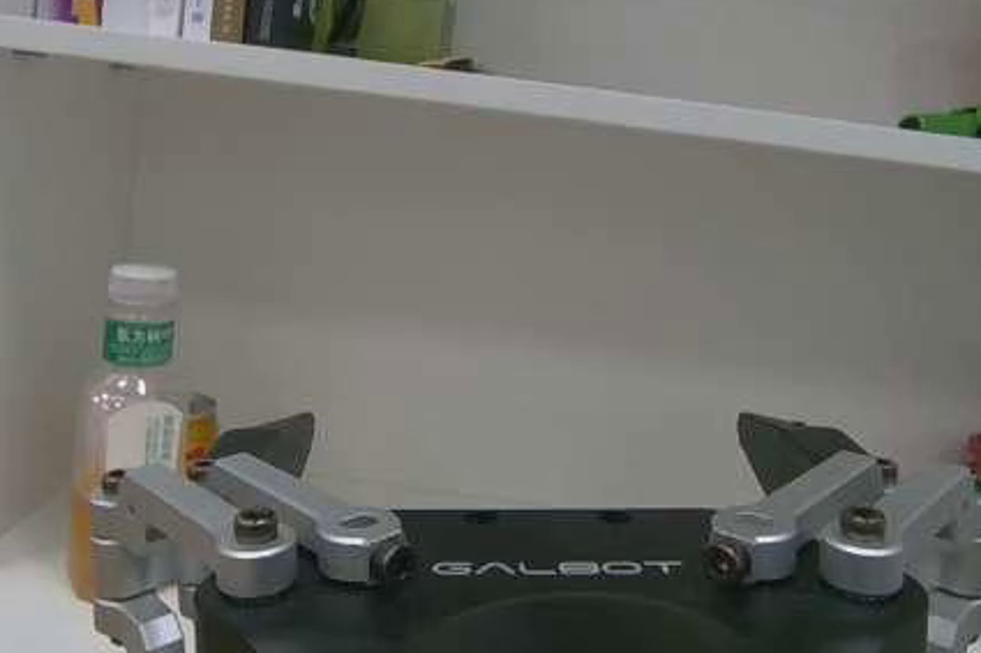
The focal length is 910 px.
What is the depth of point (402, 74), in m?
0.513
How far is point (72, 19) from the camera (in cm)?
57.2
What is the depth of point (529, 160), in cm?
75.7
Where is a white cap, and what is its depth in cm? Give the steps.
Location: (137, 284)
Opposite edges: (109, 284), (176, 284)
Span in the image = 176 − 109 = 67 px
Real span ≈ 3.9 cm
Depth = focal length × real span / span in the image = 910 × 3.9 / 67 = 53.0 cm
